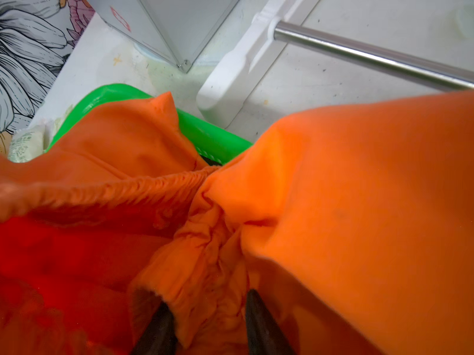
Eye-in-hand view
> Work out how much the end effector should move sideways and vertically to point at the green basket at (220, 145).
(A) right 0.5 cm, down 4.7 cm
(B) right 0.5 cm, up 4.7 cm
(B) right 0.5 cm, up 4.7 cm
> Tell me the along-axis distance from the gripper's tips to the green basket.
(A) 4.9 cm
(B) 3.0 cm
(C) 7.8 cm
(C) 7.8 cm
